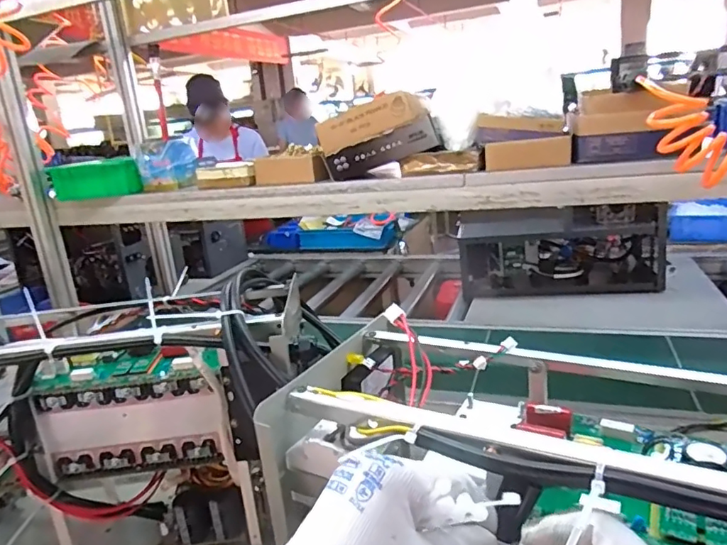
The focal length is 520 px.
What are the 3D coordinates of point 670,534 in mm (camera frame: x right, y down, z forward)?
(172, 147, 295)

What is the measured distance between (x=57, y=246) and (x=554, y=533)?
4.258 feet

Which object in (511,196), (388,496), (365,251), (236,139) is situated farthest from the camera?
(236,139)

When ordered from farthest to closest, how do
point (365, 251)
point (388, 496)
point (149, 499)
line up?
point (365, 251) > point (149, 499) > point (388, 496)

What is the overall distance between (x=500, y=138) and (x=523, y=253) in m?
0.698

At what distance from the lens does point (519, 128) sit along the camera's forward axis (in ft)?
2.767

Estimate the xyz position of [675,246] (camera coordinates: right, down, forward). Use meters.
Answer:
(1.046, -0.087, 1.759)

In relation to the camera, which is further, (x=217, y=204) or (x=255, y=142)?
(x=255, y=142)

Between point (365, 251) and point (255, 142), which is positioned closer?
point (365, 251)

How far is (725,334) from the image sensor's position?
1.096 metres

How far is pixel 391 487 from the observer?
0.854ft

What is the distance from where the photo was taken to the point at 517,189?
83.4 cm

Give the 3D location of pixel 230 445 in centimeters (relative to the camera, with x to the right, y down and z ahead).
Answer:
(-15.2, 19.7, 59.6)

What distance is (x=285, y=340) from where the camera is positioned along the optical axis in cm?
53.9

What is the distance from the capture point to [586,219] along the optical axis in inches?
54.96

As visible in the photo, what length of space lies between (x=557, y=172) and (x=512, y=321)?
65.7 cm

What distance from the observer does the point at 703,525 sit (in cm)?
29.4

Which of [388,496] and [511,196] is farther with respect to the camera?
[511,196]

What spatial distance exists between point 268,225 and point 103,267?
3.061 ft

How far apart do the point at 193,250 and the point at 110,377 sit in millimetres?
1533

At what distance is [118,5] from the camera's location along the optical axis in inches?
54.22

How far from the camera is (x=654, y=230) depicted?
4.437 feet

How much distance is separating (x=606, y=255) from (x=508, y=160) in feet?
2.538
